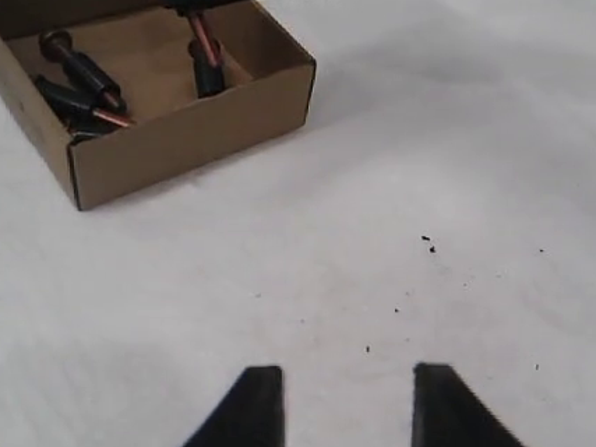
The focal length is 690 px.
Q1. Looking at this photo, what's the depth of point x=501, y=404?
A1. Roughly 33.4 cm.

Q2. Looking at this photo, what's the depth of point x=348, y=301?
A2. Roughly 36.1 cm.

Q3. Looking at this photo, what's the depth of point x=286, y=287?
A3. Roughly 36.1 cm.

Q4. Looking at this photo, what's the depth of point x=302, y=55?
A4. Roughly 40.7 cm.

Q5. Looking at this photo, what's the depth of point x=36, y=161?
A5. Roughly 39.2 cm.

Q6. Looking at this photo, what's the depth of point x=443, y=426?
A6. Roughly 9.2 cm.

